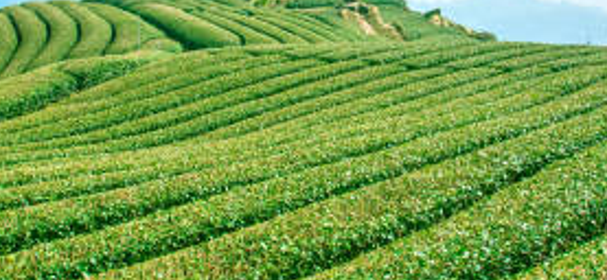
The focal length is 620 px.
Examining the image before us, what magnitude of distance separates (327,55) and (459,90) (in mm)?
19253

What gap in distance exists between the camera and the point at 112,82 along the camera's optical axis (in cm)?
5656

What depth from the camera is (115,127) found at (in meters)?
43.0

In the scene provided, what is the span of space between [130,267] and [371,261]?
20.5 ft

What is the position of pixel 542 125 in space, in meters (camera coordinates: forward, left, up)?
(30.64, -12.01, 0.72)

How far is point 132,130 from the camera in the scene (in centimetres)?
4240

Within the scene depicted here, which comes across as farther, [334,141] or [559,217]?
[334,141]

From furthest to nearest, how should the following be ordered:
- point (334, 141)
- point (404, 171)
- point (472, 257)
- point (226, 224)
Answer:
point (334, 141) → point (404, 171) → point (226, 224) → point (472, 257)

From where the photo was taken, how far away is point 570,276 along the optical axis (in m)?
12.2

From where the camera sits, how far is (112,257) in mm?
17592

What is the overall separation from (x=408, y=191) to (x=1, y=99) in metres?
40.0

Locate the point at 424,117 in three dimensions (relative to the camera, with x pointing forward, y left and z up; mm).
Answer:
(36075, -7116, 1361)

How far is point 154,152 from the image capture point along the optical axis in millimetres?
34867

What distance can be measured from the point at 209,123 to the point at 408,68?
72.5ft

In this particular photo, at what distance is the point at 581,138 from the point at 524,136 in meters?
2.36

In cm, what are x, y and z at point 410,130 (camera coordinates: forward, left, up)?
(3192, -561, 52)

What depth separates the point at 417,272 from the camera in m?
13.9

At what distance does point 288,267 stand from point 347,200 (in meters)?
4.90

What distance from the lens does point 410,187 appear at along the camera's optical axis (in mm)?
20973

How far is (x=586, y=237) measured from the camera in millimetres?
16901

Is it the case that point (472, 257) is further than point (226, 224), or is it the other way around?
point (226, 224)

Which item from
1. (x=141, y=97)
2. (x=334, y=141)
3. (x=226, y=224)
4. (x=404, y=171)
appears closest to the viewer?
(x=226, y=224)

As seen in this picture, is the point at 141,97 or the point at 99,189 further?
the point at 141,97
